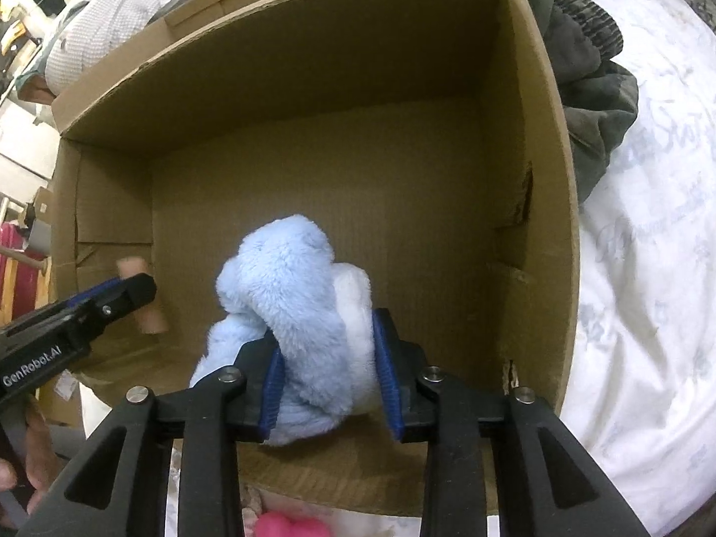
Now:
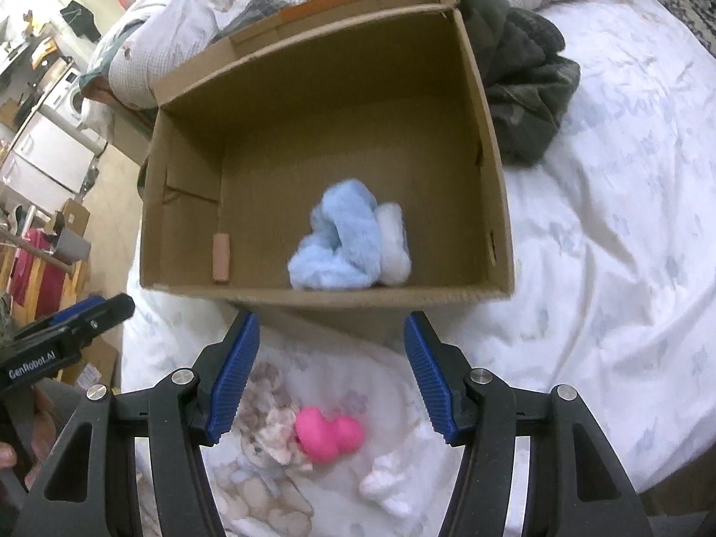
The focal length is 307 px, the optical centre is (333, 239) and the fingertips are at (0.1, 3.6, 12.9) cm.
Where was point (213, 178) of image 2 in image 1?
[142, 211]
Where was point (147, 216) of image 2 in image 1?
[57, 283]
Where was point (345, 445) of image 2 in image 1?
out of view
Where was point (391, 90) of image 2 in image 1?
[373, 95]
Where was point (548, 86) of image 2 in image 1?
[610, 114]
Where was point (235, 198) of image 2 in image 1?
[168, 239]
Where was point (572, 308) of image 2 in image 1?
[585, 417]
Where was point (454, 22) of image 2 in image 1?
out of view
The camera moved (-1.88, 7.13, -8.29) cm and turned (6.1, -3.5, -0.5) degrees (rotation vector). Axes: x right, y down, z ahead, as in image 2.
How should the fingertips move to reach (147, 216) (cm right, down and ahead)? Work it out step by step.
In image 1: (57, 283)
Lens distortion: too large to triangulate
Depth by eye ≈ 24.3 cm
Right of the camera ≈ -17.0 cm
Down from the camera ≈ -2.1 cm
From the fingertips = (right, down, depth) - fingertips = (-17.0, -2.1, 24.3) - (0.1, 3.6, 12.9) = (-17.1, -5.7, 11.4) cm
Between the fingers? no
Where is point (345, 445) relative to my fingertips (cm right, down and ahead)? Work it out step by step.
In image 1: out of view, so can't triangulate
Depth by eye ≈ 18.5 cm
Right of the camera ≈ 0.9 cm
Down from the camera ≈ 14.8 cm
From the fingertips = (right, down, depth) - fingertips = (0.9, 14.8, 18.5) - (0.1, 3.6, 12.9) = (0.8, 11.2, 5.6) cm
Between the fingers? no
